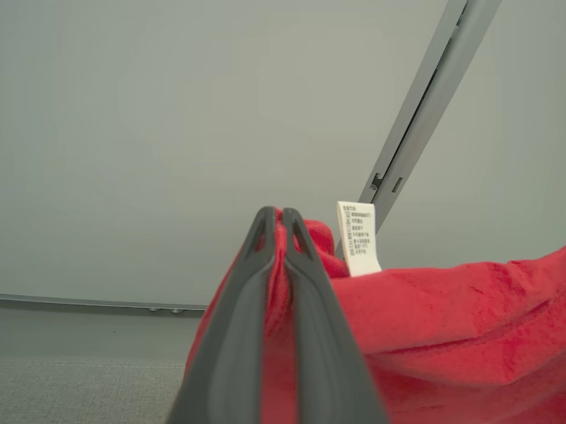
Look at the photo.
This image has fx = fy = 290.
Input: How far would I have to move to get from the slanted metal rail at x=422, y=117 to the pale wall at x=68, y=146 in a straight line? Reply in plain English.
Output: Straight line: 59 cm.
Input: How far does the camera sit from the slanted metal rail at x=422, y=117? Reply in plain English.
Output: That's 50 cm.
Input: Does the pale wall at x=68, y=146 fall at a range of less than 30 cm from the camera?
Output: no
